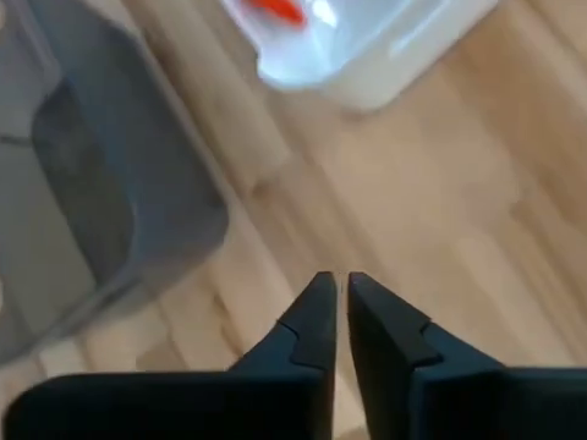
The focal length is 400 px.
- depth at pixel (444,267): 19 cm
- spatial distance pixel (170,27) to pixel (495,281): 25 cm
- nearer of pixel (413,169) and pixel (170,27): Pixel (413,169)
- Euclidean pixel (444,267)–pixel (413,169): 5 cm
- spatial distance pixel (568,76) to pixel (557,171): 4 cm
- pixel (495,281) camera depth: 18 cm
